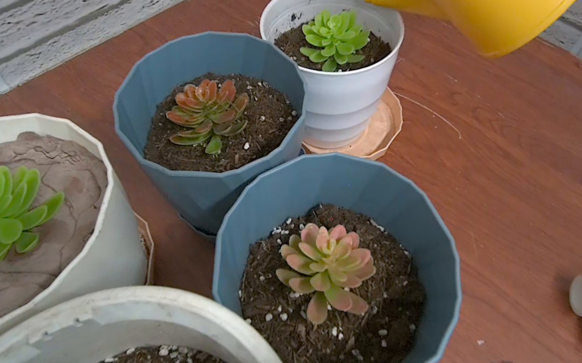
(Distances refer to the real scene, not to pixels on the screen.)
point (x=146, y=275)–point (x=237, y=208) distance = 12.9 centimetres
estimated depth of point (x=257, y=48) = 30.3 centimetres
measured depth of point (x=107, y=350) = 19.8 centimetres
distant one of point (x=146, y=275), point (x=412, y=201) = point (x=146, y=275)
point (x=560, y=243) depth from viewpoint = 33.6 centimetres
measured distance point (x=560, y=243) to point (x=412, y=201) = 22.4 centimetres
